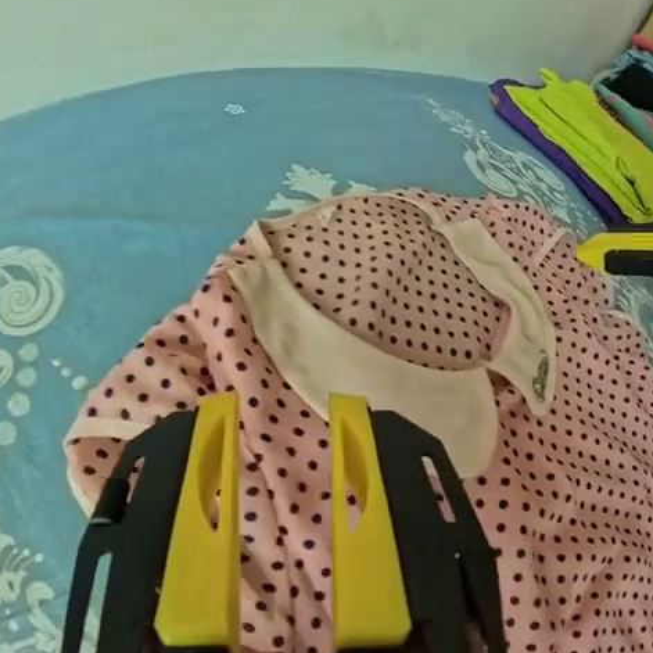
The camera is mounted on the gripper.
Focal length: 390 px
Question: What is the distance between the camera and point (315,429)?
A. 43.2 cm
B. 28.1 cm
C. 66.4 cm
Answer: B

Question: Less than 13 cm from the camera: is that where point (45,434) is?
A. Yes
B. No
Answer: B

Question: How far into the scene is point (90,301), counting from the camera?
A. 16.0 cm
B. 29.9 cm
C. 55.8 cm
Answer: B

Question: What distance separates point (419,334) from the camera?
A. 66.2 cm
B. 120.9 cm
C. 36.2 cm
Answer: C

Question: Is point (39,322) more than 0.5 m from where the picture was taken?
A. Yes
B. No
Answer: B

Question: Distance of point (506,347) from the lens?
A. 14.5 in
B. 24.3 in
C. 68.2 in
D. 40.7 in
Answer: A

